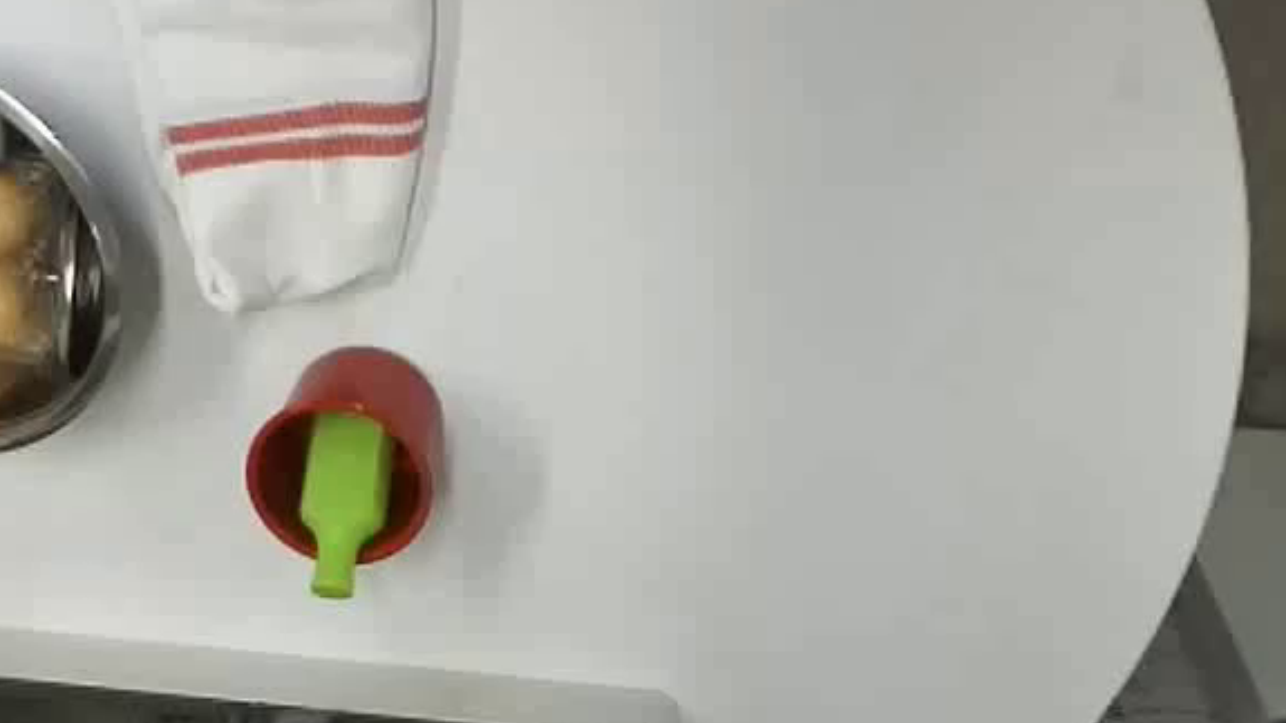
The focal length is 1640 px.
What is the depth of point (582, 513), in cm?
86.1
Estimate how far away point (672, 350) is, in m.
0.801
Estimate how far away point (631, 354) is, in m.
0.806
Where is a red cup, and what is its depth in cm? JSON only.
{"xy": [370, 379], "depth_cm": 78.7}
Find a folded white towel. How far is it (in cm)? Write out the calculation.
Pixel: (305, 39)
Opposite edges: (137, 99), (440, 36)
Size in pixels = √((440 - 137)² + (99 - 36)²) = 309 px
Real size ≈ 14.5 cm
Depth = focal length · real size / size in pixels = 1640 · 14.5 / 309 = 77.0 cm
